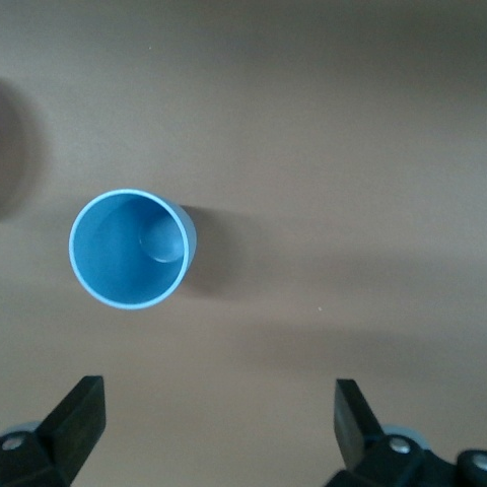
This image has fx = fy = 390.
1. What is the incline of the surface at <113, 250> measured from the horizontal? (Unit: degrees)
around 84°
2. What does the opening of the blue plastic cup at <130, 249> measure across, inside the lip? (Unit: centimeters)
around 7.4 centimeters
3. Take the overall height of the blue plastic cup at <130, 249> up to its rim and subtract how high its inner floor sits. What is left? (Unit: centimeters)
around 10.3 centimeters
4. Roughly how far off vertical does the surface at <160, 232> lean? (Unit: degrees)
around 87°
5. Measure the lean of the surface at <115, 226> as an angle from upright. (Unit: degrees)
around 7°
